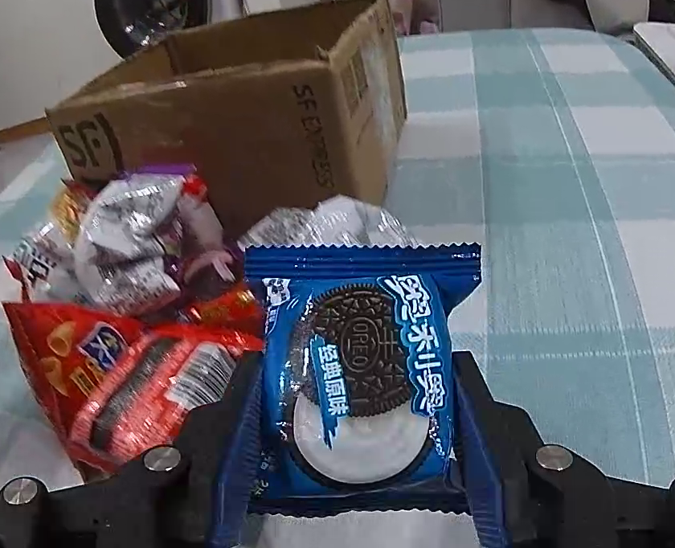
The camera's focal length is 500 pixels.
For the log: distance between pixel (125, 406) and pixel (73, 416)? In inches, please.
1.8 in
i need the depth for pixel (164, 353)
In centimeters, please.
19.0 cm
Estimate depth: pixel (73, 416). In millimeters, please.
191 mm
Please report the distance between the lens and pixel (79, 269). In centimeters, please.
22.3 cm
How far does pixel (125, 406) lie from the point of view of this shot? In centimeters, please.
16.9 cm
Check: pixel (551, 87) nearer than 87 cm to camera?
yes
